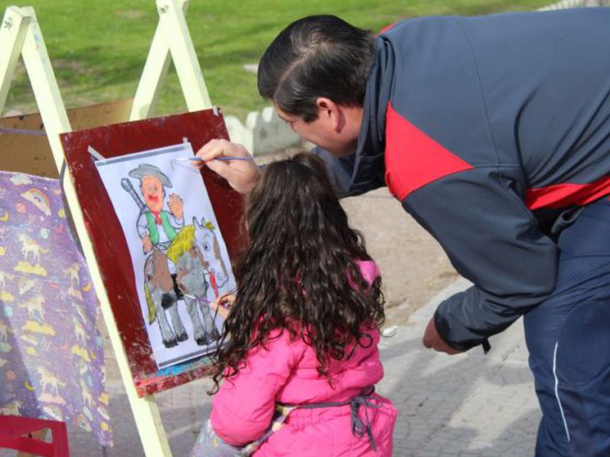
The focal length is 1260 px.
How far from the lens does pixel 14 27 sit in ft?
11.3

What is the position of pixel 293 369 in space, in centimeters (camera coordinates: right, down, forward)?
(-3, 35, 313)

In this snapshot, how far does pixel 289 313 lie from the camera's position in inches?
121

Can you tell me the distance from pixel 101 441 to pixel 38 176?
80 cm

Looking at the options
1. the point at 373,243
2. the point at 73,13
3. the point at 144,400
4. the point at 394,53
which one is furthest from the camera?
the point at 73,13

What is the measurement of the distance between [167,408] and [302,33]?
240 cm

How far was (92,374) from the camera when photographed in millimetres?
3608

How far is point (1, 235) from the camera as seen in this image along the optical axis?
12.0 feet

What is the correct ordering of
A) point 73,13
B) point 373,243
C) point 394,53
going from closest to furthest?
point 394,53 → point 373,243 → point 73,13

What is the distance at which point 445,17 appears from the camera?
10.3 feet

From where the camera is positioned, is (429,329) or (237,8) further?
(237,8)

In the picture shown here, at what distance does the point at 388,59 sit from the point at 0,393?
1687 mm

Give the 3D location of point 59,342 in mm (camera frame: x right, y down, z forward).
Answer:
(-721, 334, 3686)

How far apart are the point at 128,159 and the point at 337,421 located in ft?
3.16

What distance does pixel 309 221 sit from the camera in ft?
10.2

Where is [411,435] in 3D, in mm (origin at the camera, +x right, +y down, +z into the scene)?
(394, 767, 4656)

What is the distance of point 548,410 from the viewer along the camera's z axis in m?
3.19

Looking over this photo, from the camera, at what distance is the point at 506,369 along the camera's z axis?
17.4 ft

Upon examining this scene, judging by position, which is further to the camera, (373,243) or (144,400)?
(373,243)

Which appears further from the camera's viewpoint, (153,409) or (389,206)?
(389,206)

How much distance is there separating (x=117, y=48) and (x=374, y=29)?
12.0 ft

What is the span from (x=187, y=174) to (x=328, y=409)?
905mm

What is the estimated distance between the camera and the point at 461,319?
10.3 ft
